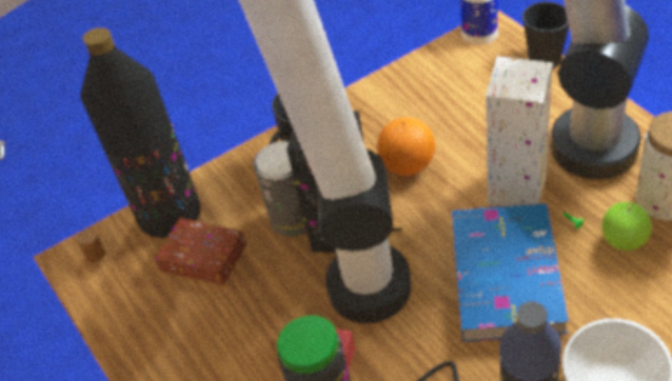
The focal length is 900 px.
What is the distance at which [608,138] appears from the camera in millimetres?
1186

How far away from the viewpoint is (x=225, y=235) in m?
1.203

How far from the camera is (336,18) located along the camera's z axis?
2.808 metres

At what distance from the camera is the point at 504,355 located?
0.907m

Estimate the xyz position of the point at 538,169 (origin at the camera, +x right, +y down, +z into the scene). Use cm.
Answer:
(26.0, -2.6, 113.1)

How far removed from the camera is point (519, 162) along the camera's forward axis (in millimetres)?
1133

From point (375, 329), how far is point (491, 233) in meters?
0.192

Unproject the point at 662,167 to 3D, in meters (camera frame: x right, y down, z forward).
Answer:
(0.406, -0.027, 1.080)

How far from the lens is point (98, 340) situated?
115.7 centimetres

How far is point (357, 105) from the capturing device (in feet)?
4.530

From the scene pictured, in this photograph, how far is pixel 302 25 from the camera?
0.806 meters

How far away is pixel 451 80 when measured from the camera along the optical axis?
1391 millimetres

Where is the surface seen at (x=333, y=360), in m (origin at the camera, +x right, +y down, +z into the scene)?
(-0.001, 0.176, 0.948)

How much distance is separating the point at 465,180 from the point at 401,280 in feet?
0.704
